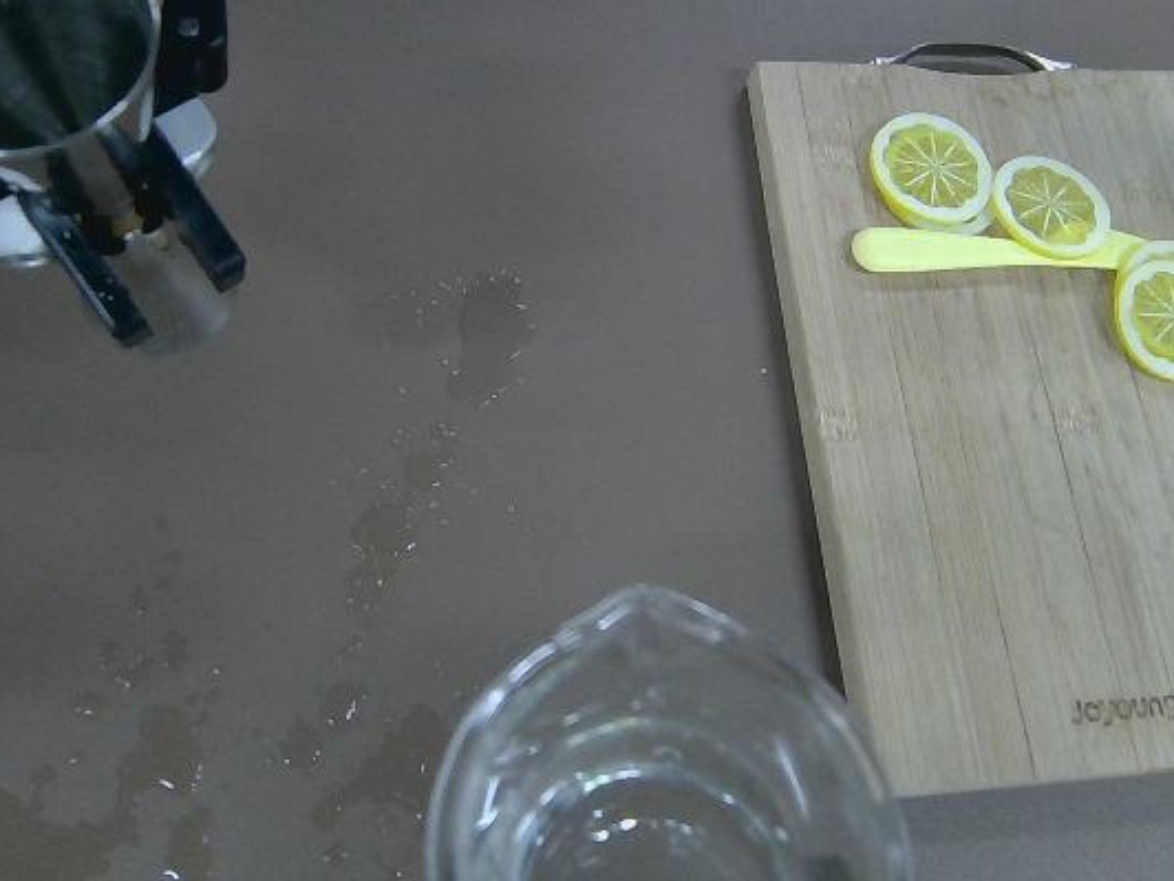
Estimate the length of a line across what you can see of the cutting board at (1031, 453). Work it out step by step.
Physical size ≈ 32.3 cm
Endpoints: (994, 77), (1064, 778)
Apparent size = √((1064 − 994)² + (778 − 77)²) = 704 px
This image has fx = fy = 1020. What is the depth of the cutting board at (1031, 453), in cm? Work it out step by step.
Depth = focal length × physical size / apparent size = 1020 × 32.3 / 704 = 46.8 cm
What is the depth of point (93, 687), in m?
0.369
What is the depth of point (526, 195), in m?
0.469
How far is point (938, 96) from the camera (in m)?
0.501
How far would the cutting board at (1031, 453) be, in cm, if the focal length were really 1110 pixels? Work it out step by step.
Depth = focal length × physical size / apparent size = 1110 × 32.3 / 704 = 50.9 cm
